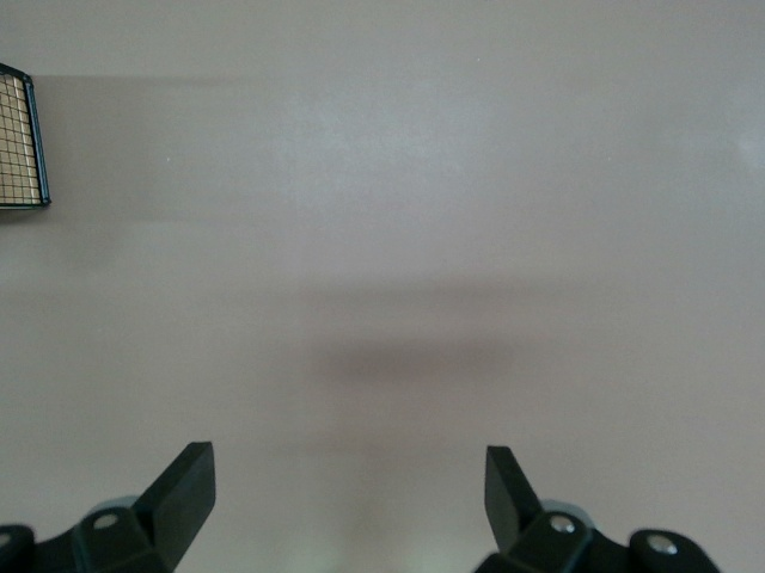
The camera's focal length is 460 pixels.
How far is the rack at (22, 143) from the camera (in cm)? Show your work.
Real span ≈ 16.0 cm
Edges: (25, 73), (25, 208)
Apparent span = 208 - 73 = 135 px
Distance = focal length × real span / apparent span = 460 × 16.0 / 135 = 54.5 cm
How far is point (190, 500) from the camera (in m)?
0.132
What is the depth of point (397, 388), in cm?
61.9
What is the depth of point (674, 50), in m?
0.541
